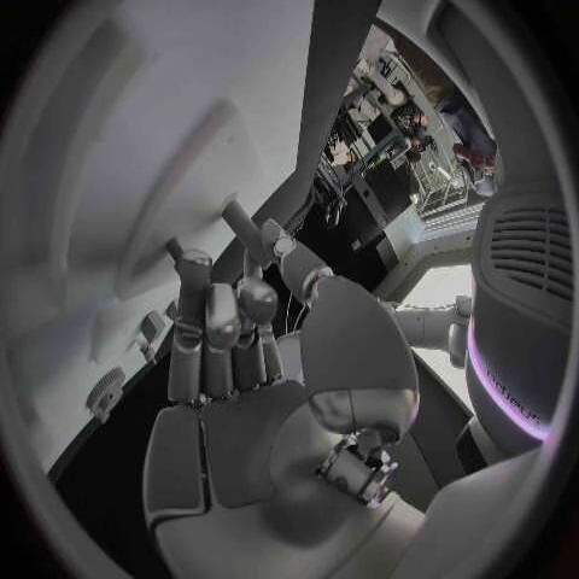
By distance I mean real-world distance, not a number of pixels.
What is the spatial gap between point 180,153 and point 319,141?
0.19 meters

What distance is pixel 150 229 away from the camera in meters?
0.06

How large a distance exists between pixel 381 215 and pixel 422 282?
6.792ft

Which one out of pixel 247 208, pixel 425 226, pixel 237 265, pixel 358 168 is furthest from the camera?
pixel 425 226

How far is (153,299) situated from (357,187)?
1100mm

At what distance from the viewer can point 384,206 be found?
867 millimetres

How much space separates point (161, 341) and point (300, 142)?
0.35 meters

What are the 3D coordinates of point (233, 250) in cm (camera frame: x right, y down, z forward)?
(-8.7, -5.1, 26.5)

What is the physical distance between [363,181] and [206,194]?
107.4 centimetres

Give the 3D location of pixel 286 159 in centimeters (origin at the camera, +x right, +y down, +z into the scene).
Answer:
(0.2, -10.3, 14.4)

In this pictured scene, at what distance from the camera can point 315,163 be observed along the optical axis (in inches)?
9.85

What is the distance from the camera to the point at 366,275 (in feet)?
10.56

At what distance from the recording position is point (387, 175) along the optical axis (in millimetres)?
813

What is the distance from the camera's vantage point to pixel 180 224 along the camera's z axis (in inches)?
3.33

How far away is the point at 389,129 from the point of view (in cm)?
77.4

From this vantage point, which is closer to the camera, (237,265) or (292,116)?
(292,116)

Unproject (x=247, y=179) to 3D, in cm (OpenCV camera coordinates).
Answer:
(-2.9, -6.9, 11.6)

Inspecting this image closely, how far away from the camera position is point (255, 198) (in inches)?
6.43

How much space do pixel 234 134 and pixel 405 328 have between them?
504 mm

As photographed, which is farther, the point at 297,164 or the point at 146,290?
the point at 297,164

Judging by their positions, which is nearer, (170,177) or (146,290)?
(170,177)

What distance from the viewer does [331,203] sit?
1.08 meters

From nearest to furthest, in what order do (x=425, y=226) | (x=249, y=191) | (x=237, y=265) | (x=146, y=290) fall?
(x=146, y=290)
(x=249, y=191)
(x=237, y=265)
(x=425, y=226)
